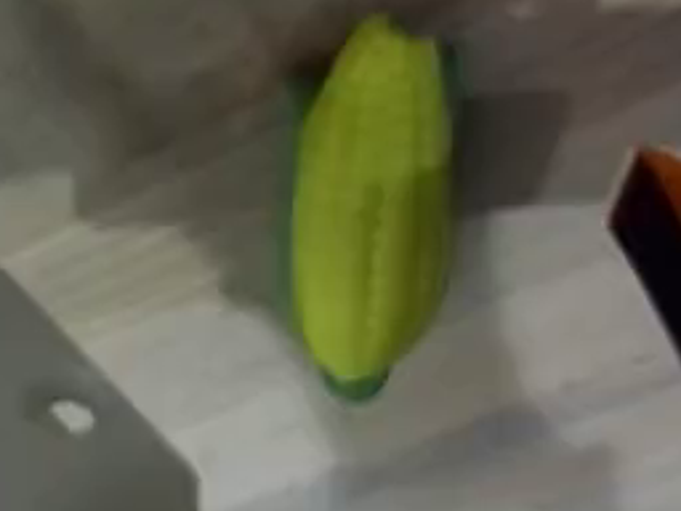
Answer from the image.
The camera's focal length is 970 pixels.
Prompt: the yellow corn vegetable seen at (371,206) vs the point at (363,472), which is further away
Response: In terms of distance to the camera, between the yellow corn vegetable seen at (371,206) and the point at (363,472) the larger belongs to the point at (363,472).

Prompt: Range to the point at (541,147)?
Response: Measured from the camera, the point at (541,147) is 22.4 centimeters away.

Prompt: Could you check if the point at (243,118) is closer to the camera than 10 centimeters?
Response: no

